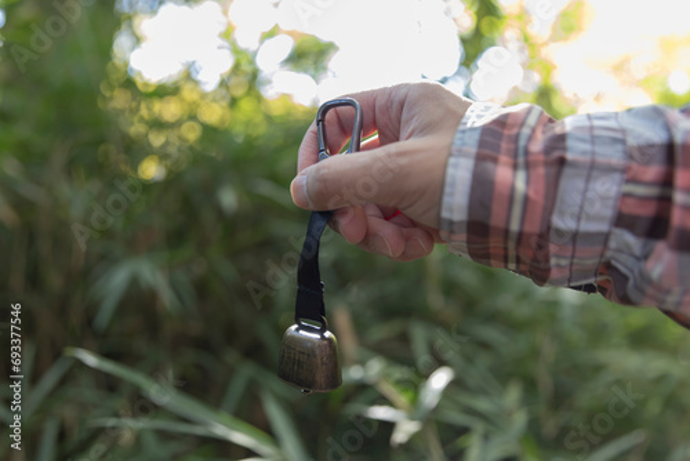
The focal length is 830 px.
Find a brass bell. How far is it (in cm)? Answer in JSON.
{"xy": [309, 358], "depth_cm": 44.7}
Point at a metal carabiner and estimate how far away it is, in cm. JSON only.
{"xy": [322, 126], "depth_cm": 47.7}
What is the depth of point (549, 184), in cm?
40.4
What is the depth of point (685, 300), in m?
0.39
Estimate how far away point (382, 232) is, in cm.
49.4
